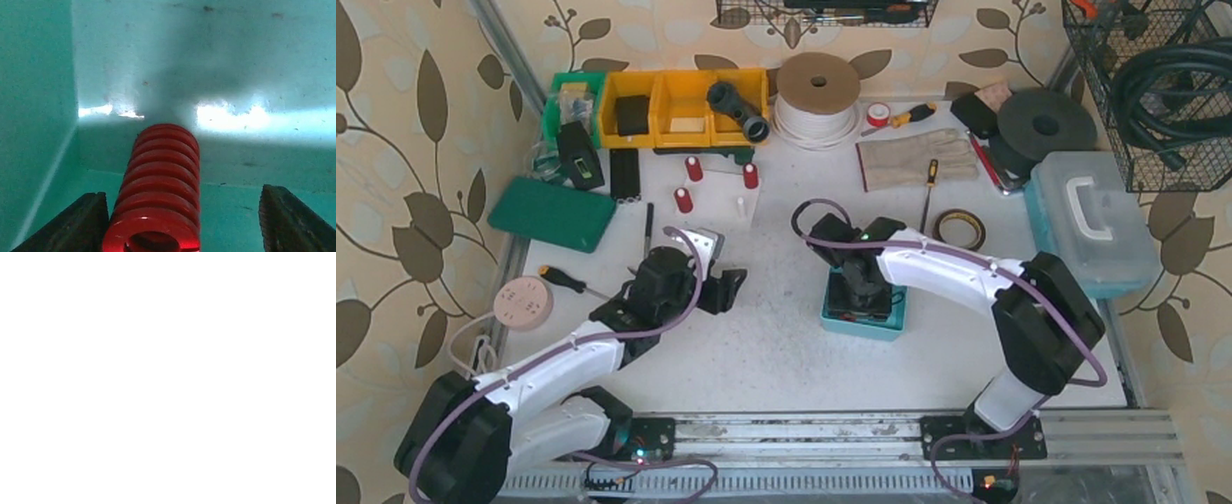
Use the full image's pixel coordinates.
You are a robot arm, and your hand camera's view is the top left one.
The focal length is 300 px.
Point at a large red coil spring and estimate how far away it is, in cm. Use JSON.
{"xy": [157, 216], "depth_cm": 8.2}
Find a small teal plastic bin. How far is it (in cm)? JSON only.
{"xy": [240, 55], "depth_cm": 11.4}
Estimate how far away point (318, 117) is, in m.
0.123
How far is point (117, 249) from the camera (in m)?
0.086
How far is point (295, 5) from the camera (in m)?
0.106
